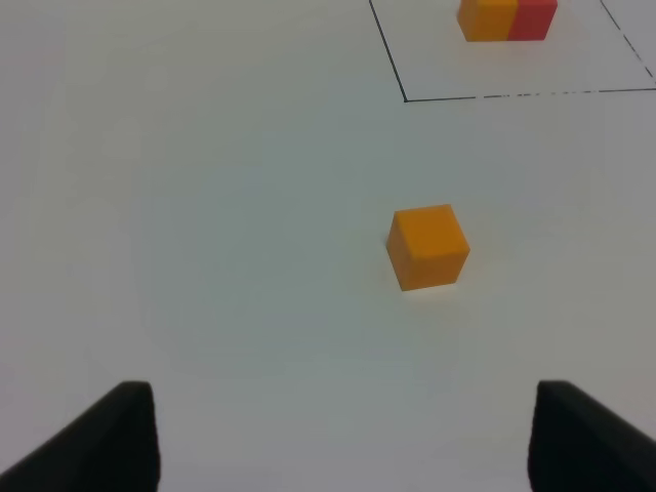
### Before I do anything, I need to know how wide the orange cube at pixel [428, 246] is. (in centimeters)
Something like 4.6 centimetres.

### If I'm looking through this camera, how far away is the white table at pixel [205, 205]? (in centimeters)
I'd say 37.8 centimetres.

